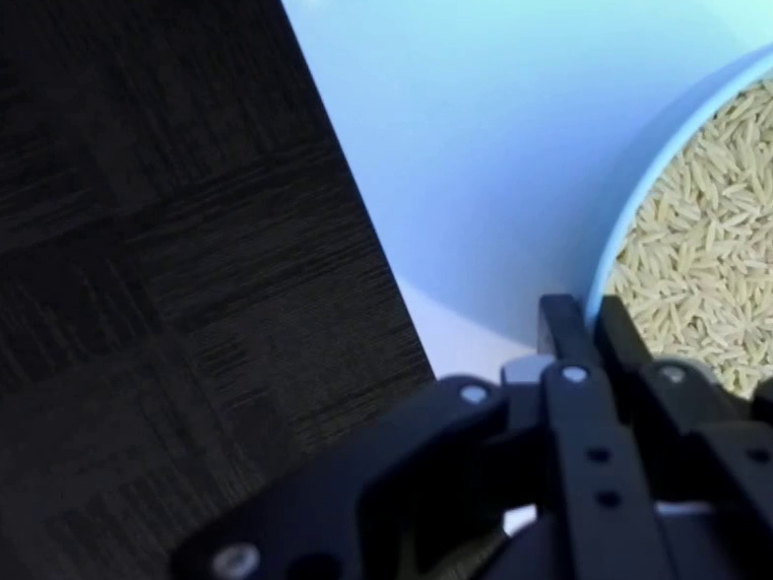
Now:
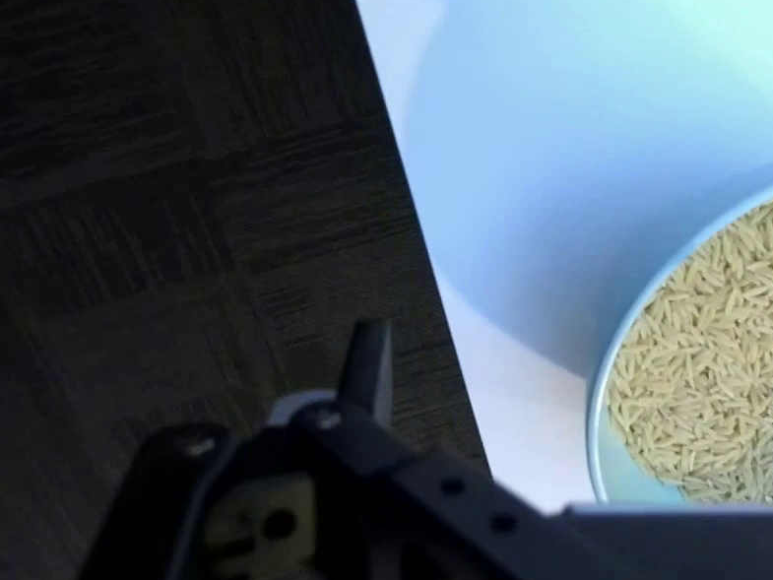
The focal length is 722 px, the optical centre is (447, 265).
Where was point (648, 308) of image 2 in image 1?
[621, 256]
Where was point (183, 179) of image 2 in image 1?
[95, 241]
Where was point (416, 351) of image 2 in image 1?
[370, 390]
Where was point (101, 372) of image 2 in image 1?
[27, 465]
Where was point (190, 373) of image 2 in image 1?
[128, 451]
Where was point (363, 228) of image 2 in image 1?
[297, 268]
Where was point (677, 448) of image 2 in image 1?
hidden
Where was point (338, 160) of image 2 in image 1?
[261, 199]
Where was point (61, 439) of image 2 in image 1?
out of view
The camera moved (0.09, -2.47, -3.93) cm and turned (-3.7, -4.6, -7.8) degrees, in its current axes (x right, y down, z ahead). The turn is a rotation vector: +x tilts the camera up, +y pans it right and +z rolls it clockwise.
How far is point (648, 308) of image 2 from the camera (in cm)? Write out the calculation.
Same point in image 1: (621, 256)
Lens distortion: small
With the camera's turn undone = (621, 256) rotated by (3.7, 4.6, 7.8) degrees = (687, 237)
Disparity in y = 237 - 308 = -71 px
Pixels from centre = 237 - 265 = -28 px
Depth = (focal length * move down - pixels from centre * move ahead) / disparity = (722 * (-2.47) - (-28) * (-3.93)) / (-71) = (-1783.34 - 110.04) / (-71) = -1893.38 / (-71) = 26.7 cm
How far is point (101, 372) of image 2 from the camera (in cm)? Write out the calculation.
Same point in image 1: (27, 465)
Lens distortion: small
With the camera's turn undone = (27, 465) rotated by (3.7, 4.6, 7.8) degrees = (87, 357)
Disparity in y = 357 - 372 = -15 px
Pixels from centre = 357 - 265 = 92 px
Depth = (focal length * move down - pixels from centre * move ahead) / disparity = (722 * (-2.47) - 92 * (-3.93)) / (-15) = (-1783.34 - (-361.56)) / (-15) = -1421.78 / (-15) = 94.8 cm
